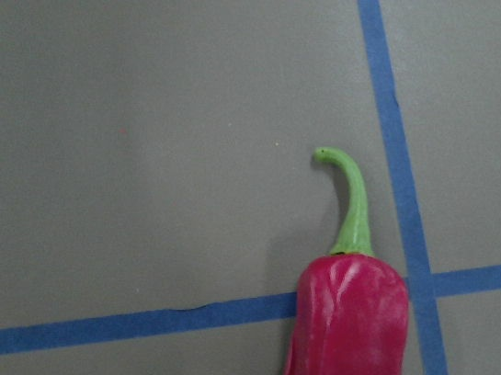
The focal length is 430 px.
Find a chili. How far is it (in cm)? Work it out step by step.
Location: (345, 359)
Edge pixels: (297, 294), (408, 313)
Size in the image = √((408 − 297)² + (313 − 294)²) = 113 px
Actual size ≈ 4.0 cm
Distance from the camera = focal length × actual size / size in the image = 430 × 4.0 / 113 = 15.2 cm
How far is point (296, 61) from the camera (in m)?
0.19
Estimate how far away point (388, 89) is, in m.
0.19
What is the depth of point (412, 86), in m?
0.19
